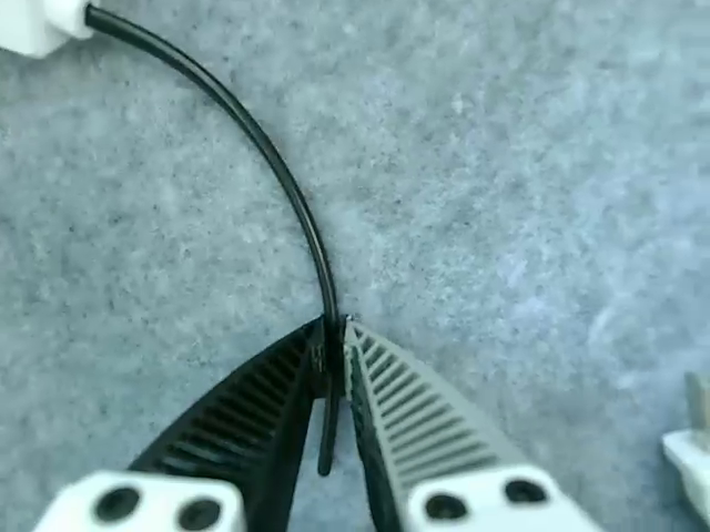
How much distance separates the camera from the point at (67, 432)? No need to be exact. 0.16 meters
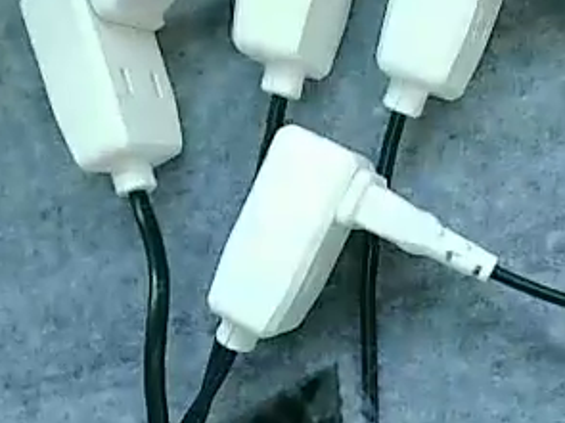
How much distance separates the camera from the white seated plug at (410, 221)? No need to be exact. 0.20 meters
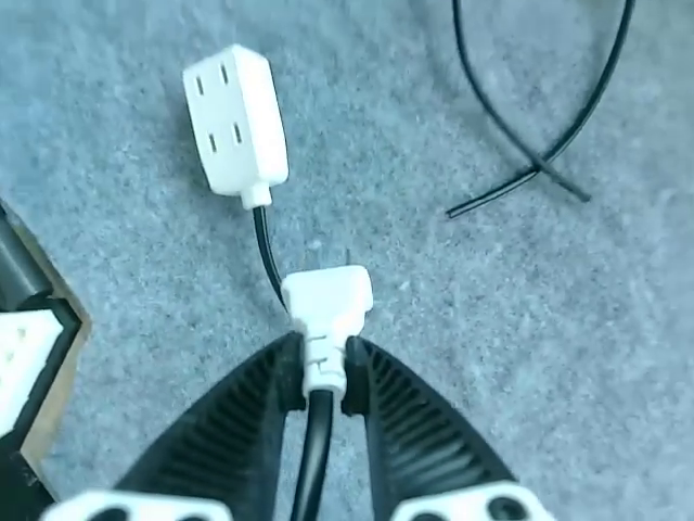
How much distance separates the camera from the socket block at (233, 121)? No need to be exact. 0.18 meters
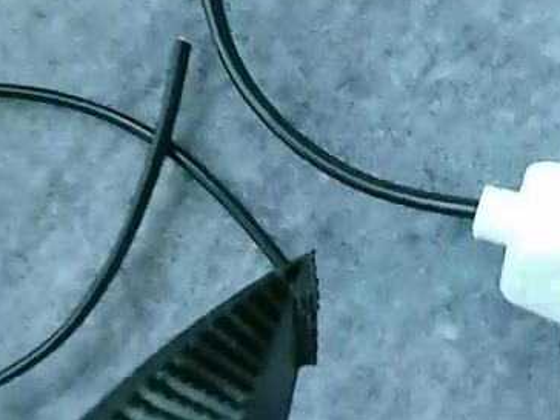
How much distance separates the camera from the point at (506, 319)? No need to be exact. 0.15 meters
